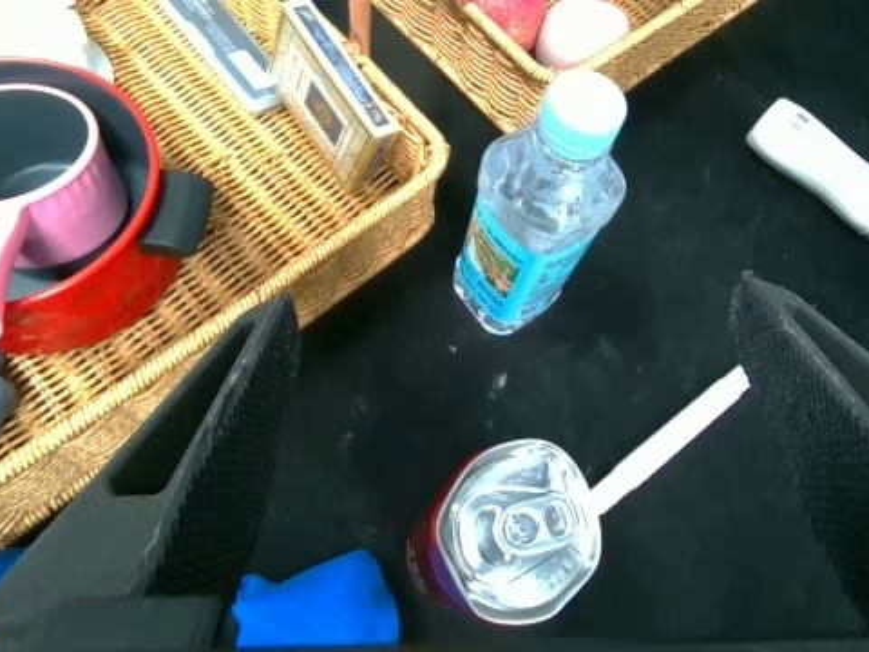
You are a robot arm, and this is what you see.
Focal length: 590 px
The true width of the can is 2.0 inches.
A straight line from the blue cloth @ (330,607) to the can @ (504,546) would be 4.7 inches long.
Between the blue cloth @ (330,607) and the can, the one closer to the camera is the can.
